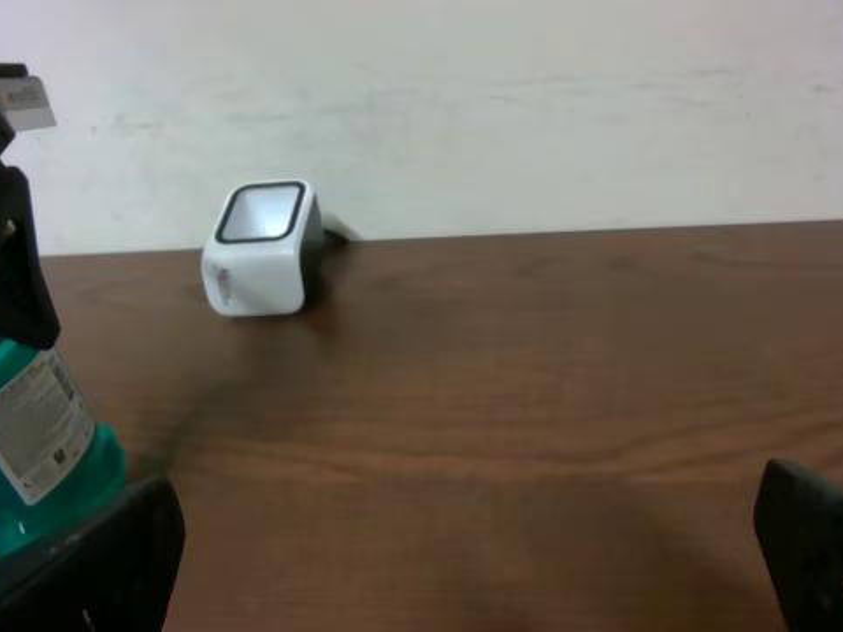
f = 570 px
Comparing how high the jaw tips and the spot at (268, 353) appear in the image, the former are lower.
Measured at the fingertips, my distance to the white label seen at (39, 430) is 256 mm.
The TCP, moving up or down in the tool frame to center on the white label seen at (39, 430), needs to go 87 mm down.
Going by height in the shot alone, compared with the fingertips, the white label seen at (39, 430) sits higher.
